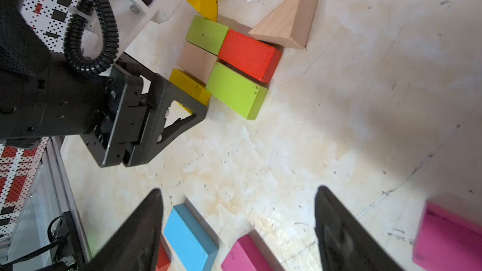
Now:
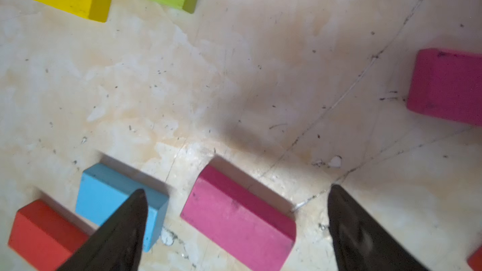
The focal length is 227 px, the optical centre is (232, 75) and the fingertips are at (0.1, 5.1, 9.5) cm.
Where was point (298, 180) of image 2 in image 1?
out of view
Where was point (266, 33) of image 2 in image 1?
[301, 147]
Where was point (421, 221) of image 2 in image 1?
out of view
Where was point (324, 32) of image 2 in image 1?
[343, 160]
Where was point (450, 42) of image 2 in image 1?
[459, 204]
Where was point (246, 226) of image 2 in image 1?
out of view
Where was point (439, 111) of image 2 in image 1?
[427, 264]
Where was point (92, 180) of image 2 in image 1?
[176, 214]
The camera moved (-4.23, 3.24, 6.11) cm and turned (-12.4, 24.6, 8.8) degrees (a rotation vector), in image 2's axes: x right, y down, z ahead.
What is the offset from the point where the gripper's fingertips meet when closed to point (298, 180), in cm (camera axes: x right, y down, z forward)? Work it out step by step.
Match in image 1: out of view, so can't triangulate
Depth by eye ≈ 13.0 cm
Right of the camera ≈ 3.7 cm
Down from the camera ≈ 5.6 cm
From the fingertips = (right, down, depth) − fingertips = (3.7, 5.6, 13.0) − (0.1, 5.1, 9.5) = (3.6, 0.5, 3.5) cm
Between the fingers? no
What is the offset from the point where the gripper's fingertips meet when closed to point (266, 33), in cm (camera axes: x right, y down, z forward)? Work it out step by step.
Match in image 1: (301, 147)
Lens distortion: small
With the camera's turn undone = (301, 147) rotated by (12.4, -24.6, -8.8) degrees = (206, 90)
Parallax in x = 206 − 266 = -60 px
Pixels from centre = 206 − 232 = -26 px
Depth = (focal length × move right − pixels from centre × move ahead) ÷ parallax = (227 × (-4.23) − (-26) × 6.11) ÷ (-60) = (-960.21 − (-158.86)) ÷ (-60) = -801.35 ÷ (-60) = 13.4 cm
Right of the camera ≈ 2.0 cm
Down from the camera ≈ -2.3 cm
From the fingertips = (right, down, depth) − fingertips = (2.0, -2.3, 13.4) − (0.1, 5.1, 9.5) = (1.9, -7.4, 3.9) cm
Between the fingers? no
